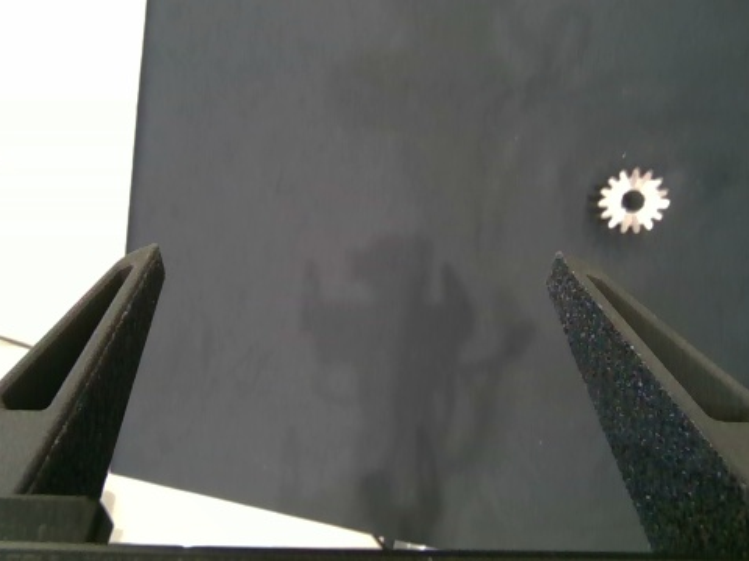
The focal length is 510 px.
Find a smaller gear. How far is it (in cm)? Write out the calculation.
Pixel: (634, 201)
Opposite edges: (598, 206), (664, 196)
Span in the image = sqrt((664 - 598)^2 + (206 - 196)^2) = 67 px
Physical span ≈ 4.2 cm
Distance = focal length * physical span / span in the image = 510 * 4.2 / 67 = 32.0 cm
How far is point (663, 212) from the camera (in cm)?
35.8
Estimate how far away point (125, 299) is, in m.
0.101
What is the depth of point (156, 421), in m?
0.446
